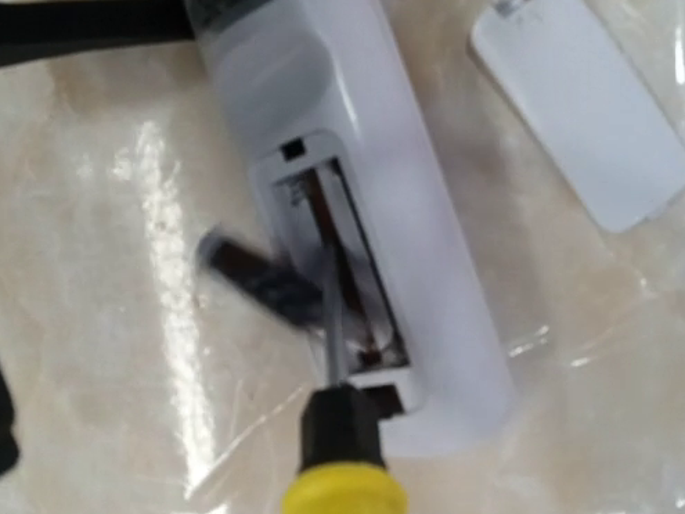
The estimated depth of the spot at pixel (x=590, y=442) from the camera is 17 centimetres.
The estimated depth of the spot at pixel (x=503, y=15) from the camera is 15 centimetres.
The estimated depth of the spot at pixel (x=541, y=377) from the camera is 17 centimetres.
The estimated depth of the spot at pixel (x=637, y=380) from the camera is 16 centimetres.
